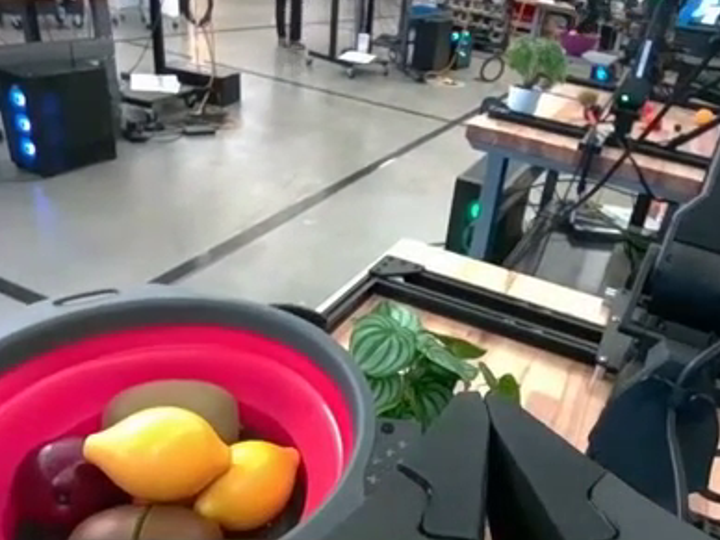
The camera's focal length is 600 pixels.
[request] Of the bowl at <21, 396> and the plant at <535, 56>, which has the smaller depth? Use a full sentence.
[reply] When the bowl at <21, 396> and the plant at <535, 56> are compared by distance to the camera, the closer is the bowl.
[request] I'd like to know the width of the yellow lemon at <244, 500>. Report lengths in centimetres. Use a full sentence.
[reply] The width across the yellow lemon at <244, 500> works out to 3.3 centimetres.
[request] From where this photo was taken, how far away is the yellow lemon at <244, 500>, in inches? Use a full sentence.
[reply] The yellow lemon at <244, 500> lies at roughly 11.4 inches from the camera.
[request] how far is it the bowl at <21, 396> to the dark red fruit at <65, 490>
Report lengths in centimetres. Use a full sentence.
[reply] The distance from the bowl at <21, 396> to the dark red fruit at <65, 490> is 6.0 centimetres.
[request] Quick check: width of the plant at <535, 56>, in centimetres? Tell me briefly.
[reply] The plant at <535, 56> is approximately 18.3 centimetres in width.
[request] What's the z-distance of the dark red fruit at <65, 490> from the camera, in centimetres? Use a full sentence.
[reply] The dark red fruit at <65, 490> lies at roughly 27.3 centimetres from the camera.
